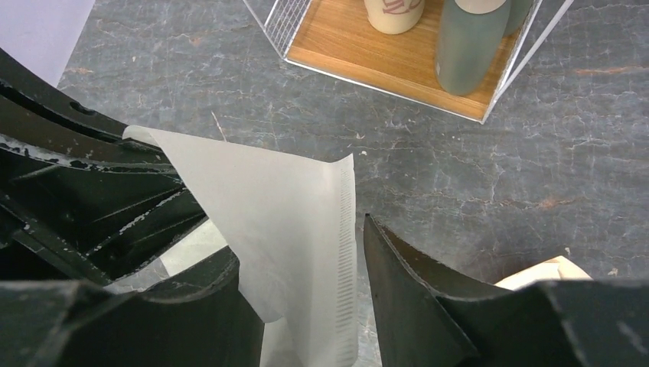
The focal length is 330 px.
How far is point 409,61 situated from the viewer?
44.7cm

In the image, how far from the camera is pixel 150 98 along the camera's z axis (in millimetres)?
562

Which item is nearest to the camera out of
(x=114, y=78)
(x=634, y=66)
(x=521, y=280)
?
(x=521, y=280)

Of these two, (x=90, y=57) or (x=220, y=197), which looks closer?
(x=220, y=197)

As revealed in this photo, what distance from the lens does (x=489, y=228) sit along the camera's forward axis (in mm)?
403

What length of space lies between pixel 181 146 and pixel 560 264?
0.302 metres

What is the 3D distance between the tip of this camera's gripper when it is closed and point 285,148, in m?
0.348

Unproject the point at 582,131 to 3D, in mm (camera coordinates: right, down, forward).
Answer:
(311, -64, 393)

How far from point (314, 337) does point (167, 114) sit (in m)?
0.529

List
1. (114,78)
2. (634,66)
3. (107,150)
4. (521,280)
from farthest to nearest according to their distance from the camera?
(114,78) → (634,66) → (521,280) → (107,150)

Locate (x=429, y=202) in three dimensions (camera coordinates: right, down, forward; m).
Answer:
(0.137, 0.024, 0.425)

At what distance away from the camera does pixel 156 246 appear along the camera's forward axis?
0.153 meters

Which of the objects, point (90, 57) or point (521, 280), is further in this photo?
point (90, 57)

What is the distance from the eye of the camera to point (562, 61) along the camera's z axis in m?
0.409

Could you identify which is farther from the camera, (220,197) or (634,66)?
(634,66)

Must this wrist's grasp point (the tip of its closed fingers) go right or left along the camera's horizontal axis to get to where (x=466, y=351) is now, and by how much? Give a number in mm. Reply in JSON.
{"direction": "right", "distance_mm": 24}

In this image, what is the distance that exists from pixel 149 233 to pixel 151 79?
51.3cm

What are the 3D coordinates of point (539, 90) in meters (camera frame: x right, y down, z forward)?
(0.272, -0.118, 0.412)

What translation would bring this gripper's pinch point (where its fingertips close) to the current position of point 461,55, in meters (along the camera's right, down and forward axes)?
(0.143, -0.149, 0.184)

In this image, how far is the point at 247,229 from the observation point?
0.122 meters

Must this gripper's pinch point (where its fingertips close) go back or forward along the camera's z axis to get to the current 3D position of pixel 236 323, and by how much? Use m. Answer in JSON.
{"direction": "back", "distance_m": 0.069}

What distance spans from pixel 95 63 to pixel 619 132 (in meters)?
0.820

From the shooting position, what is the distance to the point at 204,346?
6.2 centimetres

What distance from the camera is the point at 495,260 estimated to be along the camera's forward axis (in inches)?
15.60

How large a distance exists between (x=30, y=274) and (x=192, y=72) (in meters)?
0.487

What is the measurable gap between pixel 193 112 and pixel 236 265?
504 mm

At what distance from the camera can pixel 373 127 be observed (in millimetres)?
458
